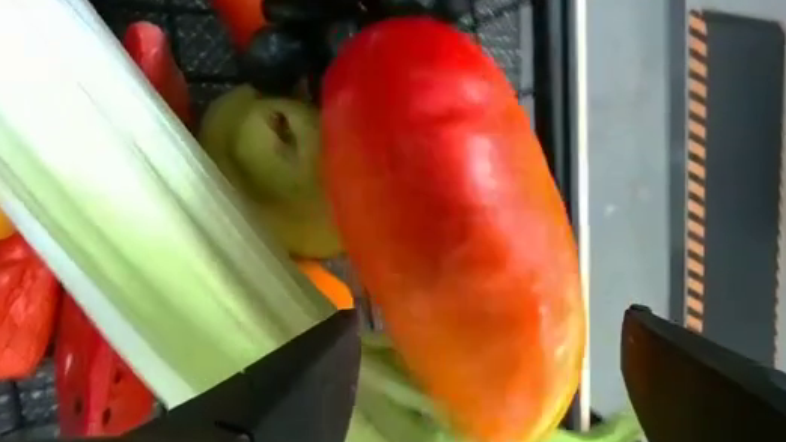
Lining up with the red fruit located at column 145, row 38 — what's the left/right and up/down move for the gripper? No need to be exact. Left: 4 in and up: 3 in.
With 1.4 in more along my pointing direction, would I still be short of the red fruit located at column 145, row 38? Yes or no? Yes.
